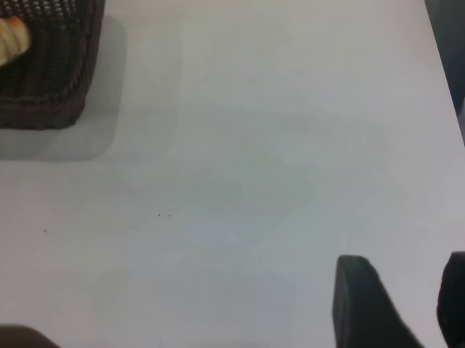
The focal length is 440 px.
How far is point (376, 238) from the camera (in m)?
0.44
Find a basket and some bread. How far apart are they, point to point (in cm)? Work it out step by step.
Basket: at (51, 80), depth ≈ 48.5 cm
Bread: at (13, 40), depth ≈ 45.1 cm
Difference in the image plane ≈ 4.2 cm
Depth difference = 48.5 − 45.1 = 3.4 cm
Total distance = √(difference in the image plane² + depth difference²) = √(4.2² + 3.4²) = 5.4 cm
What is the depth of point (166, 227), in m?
0.43
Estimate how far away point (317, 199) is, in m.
0.46
